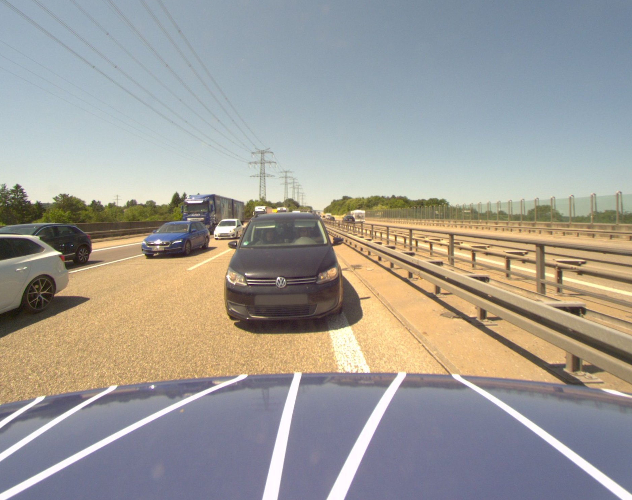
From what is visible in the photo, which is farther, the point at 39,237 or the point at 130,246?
the point at 130,246

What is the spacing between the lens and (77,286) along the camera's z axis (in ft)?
25.5

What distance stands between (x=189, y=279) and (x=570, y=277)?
833cm

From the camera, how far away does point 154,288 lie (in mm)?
7474

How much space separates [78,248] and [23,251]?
20.9 feet

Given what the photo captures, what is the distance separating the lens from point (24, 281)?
15.8 feet

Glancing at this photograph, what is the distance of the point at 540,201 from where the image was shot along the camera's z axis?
32.1 meters

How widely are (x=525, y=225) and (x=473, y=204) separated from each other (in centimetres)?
1052

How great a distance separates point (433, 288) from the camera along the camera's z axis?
482 cm

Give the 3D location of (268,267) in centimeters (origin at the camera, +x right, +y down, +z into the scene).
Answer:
(-71, 23, 443)

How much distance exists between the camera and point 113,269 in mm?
10329

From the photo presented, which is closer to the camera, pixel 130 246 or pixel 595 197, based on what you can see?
pixel 130 246

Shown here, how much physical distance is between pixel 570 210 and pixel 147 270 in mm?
33792

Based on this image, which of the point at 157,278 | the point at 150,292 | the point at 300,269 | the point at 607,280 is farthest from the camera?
the point at 157,278

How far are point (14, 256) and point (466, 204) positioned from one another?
4954 cm

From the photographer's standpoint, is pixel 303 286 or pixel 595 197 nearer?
pixel 303 286

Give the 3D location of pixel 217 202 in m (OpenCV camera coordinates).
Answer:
(-10.03, -4.76, 30.03)

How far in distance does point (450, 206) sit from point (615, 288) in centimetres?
4908

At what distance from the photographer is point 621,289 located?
15.1ft

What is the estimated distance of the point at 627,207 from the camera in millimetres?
24106

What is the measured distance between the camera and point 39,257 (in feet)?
17.4

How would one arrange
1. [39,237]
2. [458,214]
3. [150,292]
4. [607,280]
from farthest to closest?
1. [458,214]
2. [39,237]
3. [150,292]
4. [607,280]

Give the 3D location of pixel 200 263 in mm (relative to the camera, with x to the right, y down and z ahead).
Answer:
(-4422, 473, 11420)
